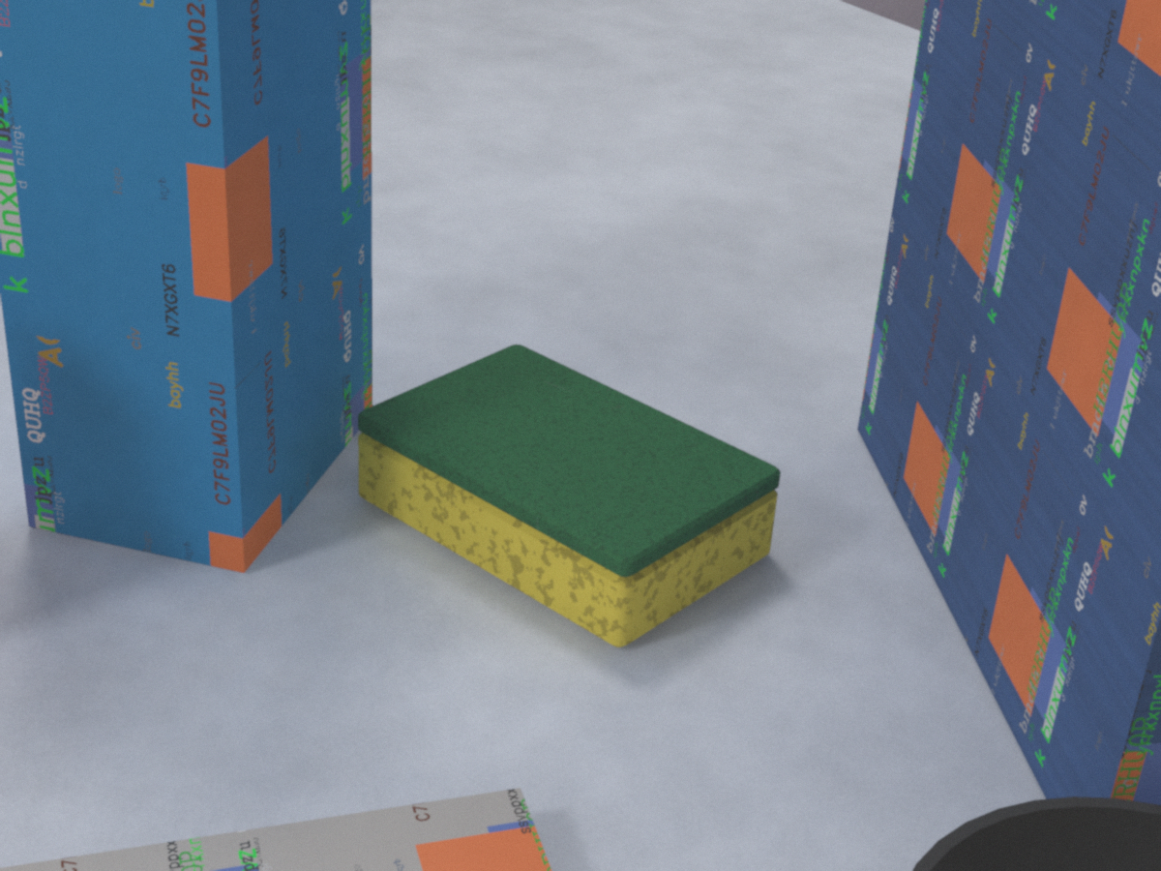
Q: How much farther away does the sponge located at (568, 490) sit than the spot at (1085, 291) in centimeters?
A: 8 cm
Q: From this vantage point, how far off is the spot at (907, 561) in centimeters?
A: 49 cm
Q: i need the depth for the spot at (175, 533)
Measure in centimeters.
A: 47 cm
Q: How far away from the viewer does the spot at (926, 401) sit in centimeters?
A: 49 cm
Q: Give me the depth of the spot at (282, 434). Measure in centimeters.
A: 48 cm
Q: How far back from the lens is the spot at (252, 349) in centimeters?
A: 44 cm
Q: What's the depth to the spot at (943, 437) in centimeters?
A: 47 cm
